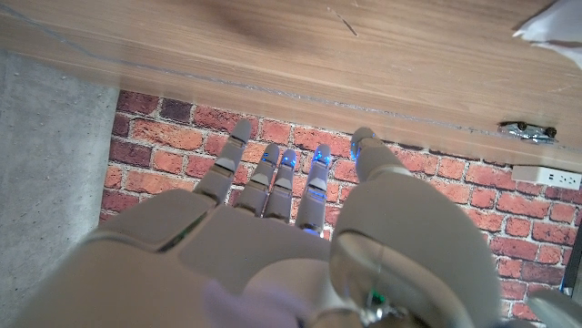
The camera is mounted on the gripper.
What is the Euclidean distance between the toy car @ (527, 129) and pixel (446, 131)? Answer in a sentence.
In the real scene, the toy car @ (527, 129) and pixel (446, 131) are separated by 0.120m, point to point.
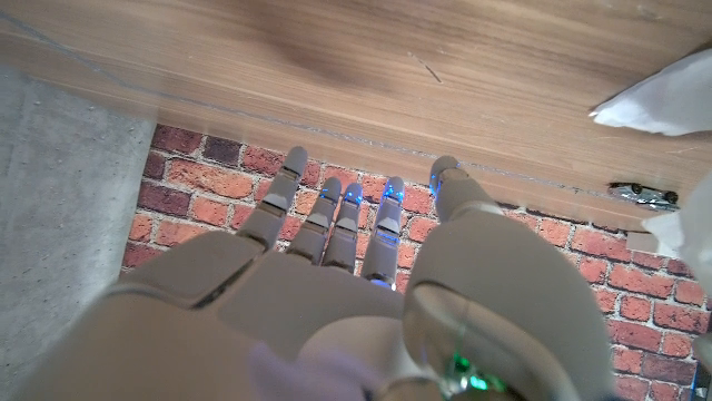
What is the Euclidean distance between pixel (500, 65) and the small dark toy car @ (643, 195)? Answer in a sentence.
In the real scene, pixel (500, 65) and the small dark toy car @ (643, 195) are separated by 0.308m, point to point.
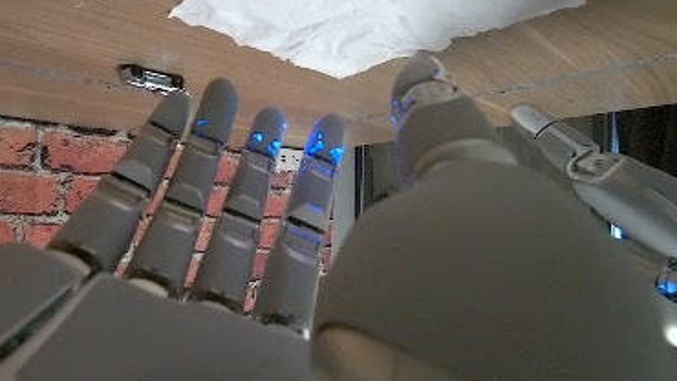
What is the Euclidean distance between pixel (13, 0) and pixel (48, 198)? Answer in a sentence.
In the real scene, pixel (13, 0) and pixel (48, 198) are separated by 0.448m, point to point.
